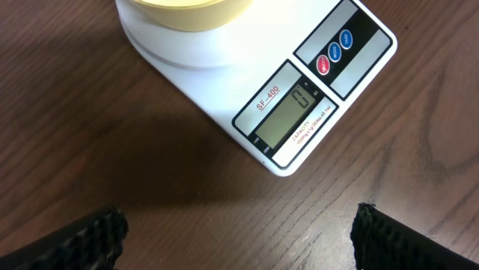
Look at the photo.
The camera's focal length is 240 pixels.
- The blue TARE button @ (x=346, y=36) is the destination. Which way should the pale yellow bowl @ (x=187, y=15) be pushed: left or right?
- Right
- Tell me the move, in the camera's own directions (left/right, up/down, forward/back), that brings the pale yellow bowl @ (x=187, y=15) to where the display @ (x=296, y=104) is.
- Right by 73 mm / down by 45 mm / forward by 50 mm
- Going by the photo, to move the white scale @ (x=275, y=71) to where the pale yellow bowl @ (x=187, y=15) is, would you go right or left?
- Left
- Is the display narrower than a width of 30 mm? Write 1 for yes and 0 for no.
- 1
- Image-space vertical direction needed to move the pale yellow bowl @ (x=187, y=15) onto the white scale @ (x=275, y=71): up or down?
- Down
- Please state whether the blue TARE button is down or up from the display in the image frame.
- Up
